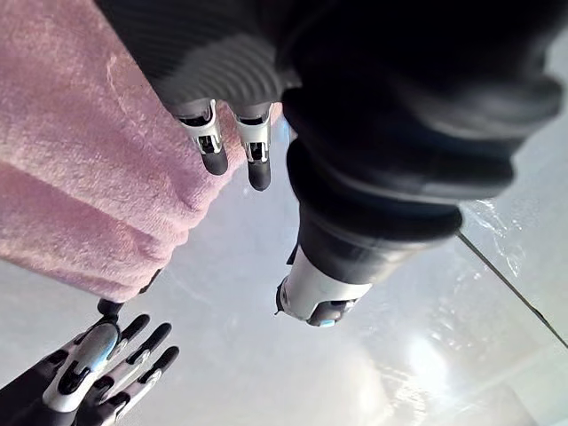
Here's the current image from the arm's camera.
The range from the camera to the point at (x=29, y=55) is 12.0 cm.
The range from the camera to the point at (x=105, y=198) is 15.6 cm.
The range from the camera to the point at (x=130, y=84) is 13.1 cm.
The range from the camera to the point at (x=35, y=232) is 17.3 cm.
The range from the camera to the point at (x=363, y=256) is 6.6 cm.
